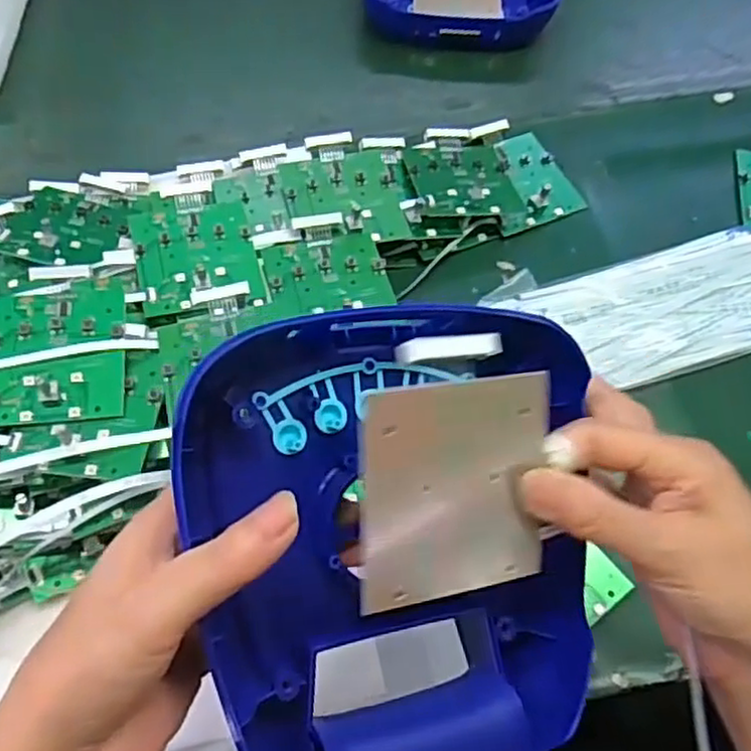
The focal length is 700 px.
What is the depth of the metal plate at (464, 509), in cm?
25.2
